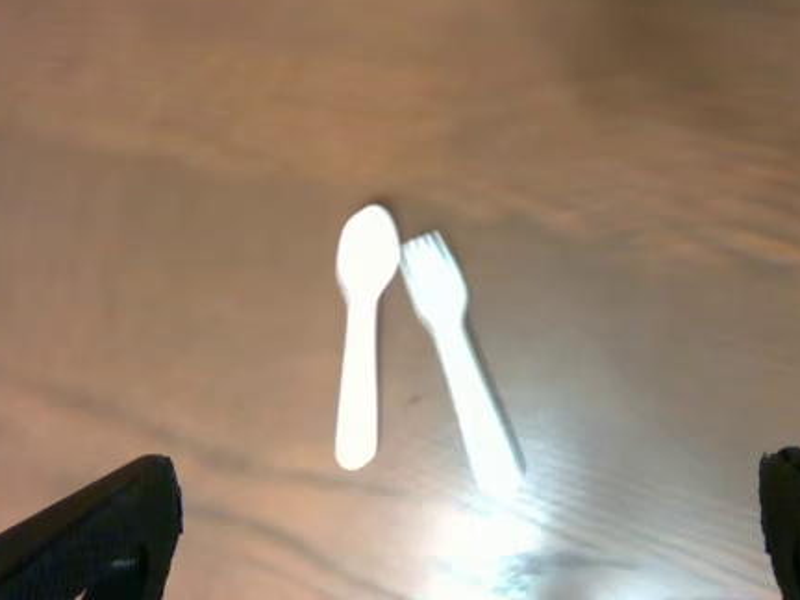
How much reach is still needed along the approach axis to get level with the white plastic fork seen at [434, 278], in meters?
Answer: 0.261
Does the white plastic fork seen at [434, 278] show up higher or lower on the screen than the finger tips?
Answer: higher
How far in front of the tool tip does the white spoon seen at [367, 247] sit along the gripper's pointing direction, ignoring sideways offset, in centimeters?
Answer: 27.6
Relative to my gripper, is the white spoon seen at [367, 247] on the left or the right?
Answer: left
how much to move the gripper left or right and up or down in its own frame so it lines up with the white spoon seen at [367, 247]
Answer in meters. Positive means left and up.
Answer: +0.075, -0.084
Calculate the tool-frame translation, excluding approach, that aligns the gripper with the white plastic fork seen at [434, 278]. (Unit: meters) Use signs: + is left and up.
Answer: +0.032, -0.098
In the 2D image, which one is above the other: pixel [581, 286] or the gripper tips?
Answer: pixel [581, 286]
